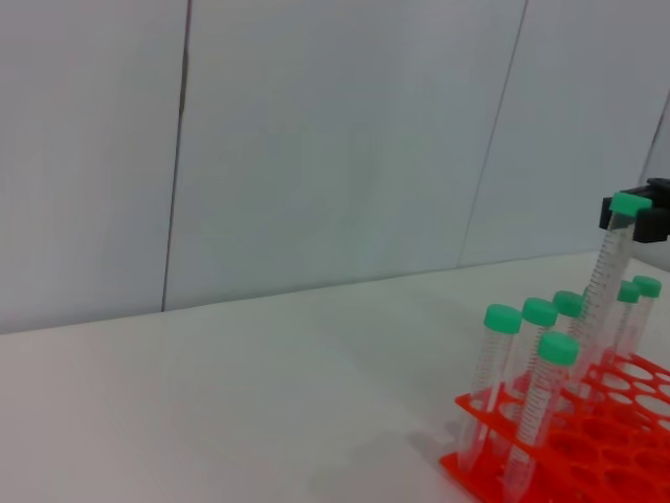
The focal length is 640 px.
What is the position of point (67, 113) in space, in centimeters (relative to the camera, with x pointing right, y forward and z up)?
(-18.9, 46.7, 10.2)

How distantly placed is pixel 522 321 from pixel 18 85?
37.3 cm

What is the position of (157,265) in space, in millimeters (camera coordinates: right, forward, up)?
(-149, 557, -10)

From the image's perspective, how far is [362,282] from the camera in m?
0.715

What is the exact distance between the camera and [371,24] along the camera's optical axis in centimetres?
58.9

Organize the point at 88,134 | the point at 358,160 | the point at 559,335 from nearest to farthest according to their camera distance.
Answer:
the point at 559,335, the point at 88,134, the point at 358,160

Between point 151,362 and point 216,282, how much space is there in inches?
5.24

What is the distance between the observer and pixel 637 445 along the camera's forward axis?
0.390 metres

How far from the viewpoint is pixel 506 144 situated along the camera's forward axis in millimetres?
772

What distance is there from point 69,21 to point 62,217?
0.144m

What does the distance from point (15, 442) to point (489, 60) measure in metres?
0.578

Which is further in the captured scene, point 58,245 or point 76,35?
point 58,245

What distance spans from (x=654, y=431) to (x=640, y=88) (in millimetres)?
633

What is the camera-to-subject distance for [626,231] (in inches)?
15.40

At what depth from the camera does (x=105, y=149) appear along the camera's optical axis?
492 millimetres

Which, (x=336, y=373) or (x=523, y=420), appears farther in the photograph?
(x=336, y=373)

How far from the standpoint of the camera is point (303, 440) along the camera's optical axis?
42.6 centimetres

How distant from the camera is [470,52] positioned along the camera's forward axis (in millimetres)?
678

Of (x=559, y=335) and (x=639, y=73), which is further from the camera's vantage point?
(x=639, y=73)

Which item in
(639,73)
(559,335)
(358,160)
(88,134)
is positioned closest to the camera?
(559,335)

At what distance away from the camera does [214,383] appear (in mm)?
472

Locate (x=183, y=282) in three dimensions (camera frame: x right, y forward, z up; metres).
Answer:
(-0.131, 0.580, -0.026)

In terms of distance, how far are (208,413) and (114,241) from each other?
0.176 m
